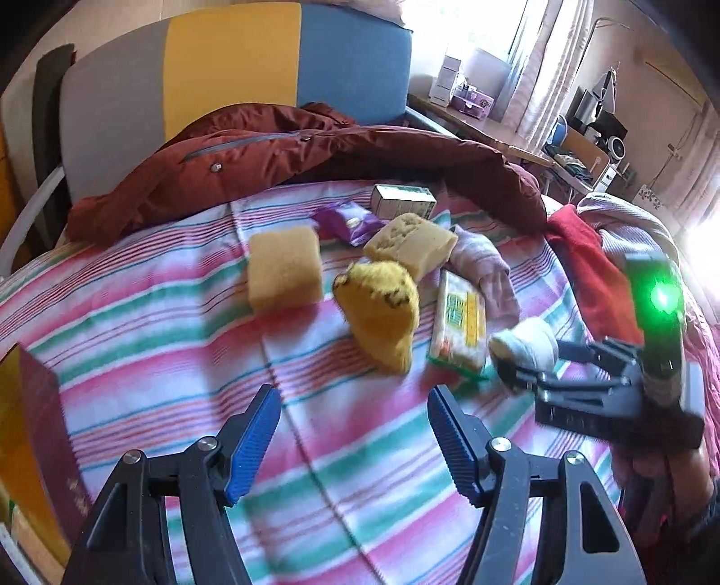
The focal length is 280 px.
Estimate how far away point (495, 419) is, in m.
0.19
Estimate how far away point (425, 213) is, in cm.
30.9
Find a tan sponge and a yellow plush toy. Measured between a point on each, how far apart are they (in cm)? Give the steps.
Tan sponge: at (283, 267), depth ~ 19.1 cm
Yellow plush toy: at (376, 295), depth ~ 15.9 cm
Gap across the image ~ 6.7 cm
Depth gap = 19.1 - 15.9 = 3.2 cm
Straight-line distance = sqrt(gap across the image**2 + depth gap**2) = sqrt(6.7**2 + 3.2**2) = 7.4 cm
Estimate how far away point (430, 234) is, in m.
0.24
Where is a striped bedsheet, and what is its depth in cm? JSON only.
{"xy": [148, 332], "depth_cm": 17.5}
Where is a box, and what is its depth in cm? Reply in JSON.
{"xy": [391, 202], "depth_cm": 28.4}
